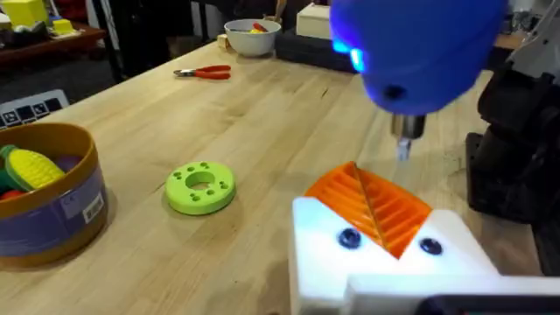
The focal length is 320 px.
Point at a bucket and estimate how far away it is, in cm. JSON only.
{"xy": [48, 222], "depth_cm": 29.7}
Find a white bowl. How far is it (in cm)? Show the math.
Pixel: (251, 35)
Edge pixels: (227, 37), (275, 37)
Apparent size = 275 − 227 = 48 px
Real size ≈ 12.7 cm
Distance from the camera = focal length × real size / apparent size = 320 × 12.7 / 48 = 84.7 cm
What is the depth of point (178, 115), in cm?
59.7
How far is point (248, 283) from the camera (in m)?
0.317
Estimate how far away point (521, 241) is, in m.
0.371
